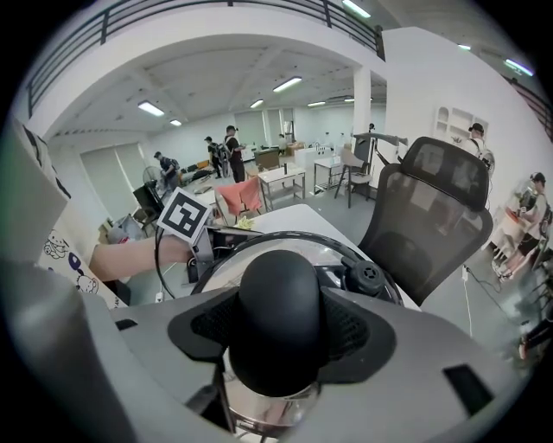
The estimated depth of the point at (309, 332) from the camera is 0.2 ft.
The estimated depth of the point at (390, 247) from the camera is 1.7 ft.
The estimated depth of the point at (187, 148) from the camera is 15.8 ft.
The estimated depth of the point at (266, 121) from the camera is 18.0 ft.
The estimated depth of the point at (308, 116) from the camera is 19.0 ft.
